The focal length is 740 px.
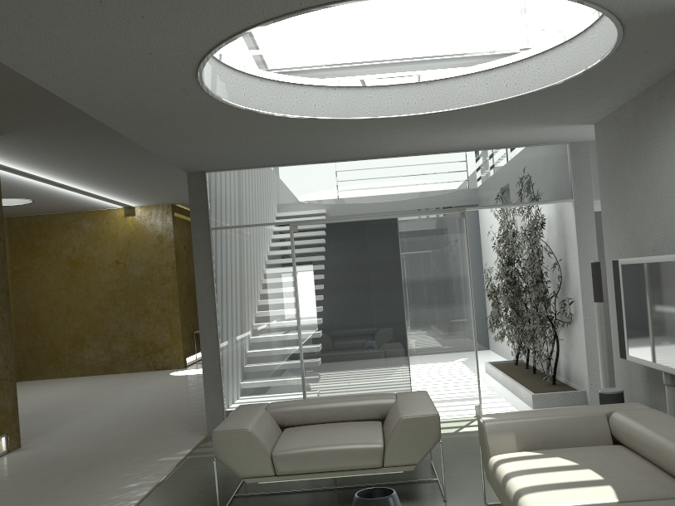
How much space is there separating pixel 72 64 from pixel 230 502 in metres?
3.00

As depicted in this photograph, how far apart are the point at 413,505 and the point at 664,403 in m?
2.18

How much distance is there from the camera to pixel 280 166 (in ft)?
24.8

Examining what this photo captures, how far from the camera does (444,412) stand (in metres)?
7.35

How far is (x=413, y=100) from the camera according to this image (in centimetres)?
564

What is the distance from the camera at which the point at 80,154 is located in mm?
9284

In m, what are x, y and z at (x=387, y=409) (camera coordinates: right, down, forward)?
(0.37, 1.16, 5.41)

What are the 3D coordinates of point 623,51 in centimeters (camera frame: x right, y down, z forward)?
(170, -120, 437)

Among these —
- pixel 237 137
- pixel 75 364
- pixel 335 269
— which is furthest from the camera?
pixel 75 364

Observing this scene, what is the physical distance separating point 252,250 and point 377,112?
96.6 inches

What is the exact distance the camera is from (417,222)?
7.44m

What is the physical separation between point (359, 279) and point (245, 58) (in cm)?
309

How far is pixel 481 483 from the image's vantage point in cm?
500

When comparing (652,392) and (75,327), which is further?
(75,327)

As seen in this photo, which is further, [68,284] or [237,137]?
[68,284]

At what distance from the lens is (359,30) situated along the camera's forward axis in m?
4.50

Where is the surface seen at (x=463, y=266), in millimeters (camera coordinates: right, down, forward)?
(1276, 139, 7402)

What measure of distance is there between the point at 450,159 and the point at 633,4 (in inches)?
154

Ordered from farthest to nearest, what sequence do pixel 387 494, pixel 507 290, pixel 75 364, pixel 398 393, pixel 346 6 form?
pixel 75 364, pixel 507 290, pixel 398 393, pixel 346 6, pixel 387 494

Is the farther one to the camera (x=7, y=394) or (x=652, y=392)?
(x=7, y=394)

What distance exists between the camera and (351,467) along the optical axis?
184 inches

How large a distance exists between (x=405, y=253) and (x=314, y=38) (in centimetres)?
324

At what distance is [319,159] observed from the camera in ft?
24.2
